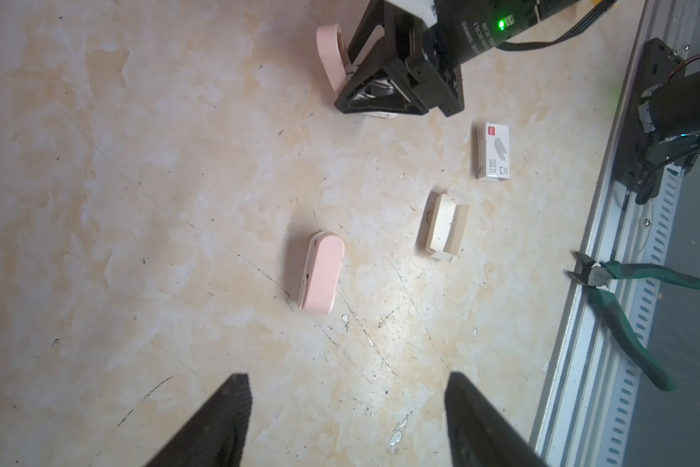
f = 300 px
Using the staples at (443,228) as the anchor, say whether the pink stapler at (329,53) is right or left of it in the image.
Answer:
left
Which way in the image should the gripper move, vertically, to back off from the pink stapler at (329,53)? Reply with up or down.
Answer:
down
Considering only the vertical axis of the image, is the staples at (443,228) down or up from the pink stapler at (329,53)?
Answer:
down
